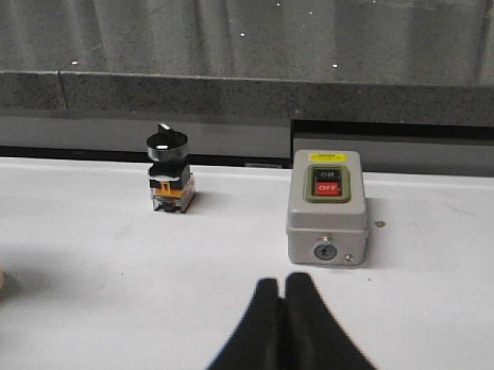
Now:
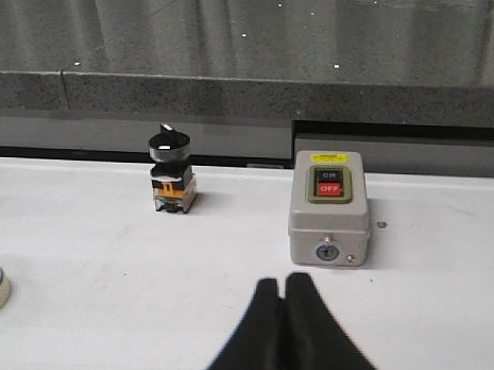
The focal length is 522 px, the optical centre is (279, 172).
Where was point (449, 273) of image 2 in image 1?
[448, 273]
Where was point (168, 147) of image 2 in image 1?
[166, 146]
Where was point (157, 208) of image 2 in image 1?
[155, 208]
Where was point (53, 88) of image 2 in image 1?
[51, 88]
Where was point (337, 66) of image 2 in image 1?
[335, 65]
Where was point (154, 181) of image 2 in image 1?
[152, 180]
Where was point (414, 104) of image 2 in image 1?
[413, 103]
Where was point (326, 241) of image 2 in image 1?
[324, 241]
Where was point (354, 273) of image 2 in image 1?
[352, 273]
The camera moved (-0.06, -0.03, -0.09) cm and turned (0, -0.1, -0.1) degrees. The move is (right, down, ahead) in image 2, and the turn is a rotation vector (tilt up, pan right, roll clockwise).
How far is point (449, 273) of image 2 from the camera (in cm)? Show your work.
Same point in image 1: (448, 273)
Lens distortion: small
Corrected for the turn = (448, 273) rotated by (0, 0.1, 0.1) degrees = (449, 273)
Disparity in x = 449 - 449 = 0 px, too small to triangulate
Estimated depth ≈ 39.0 cm
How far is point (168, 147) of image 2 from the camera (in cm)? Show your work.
Same point in image 1: (166, 146)
Lens distortion: small
Corrected for the turn = (166, 146) rotated by (0, 0.1, 0.1) degrees = (167, 146)
Disparity in x = 167 - 168 = -1 px, too small to triangulate
Estimated depth ≈ 43.3 cm
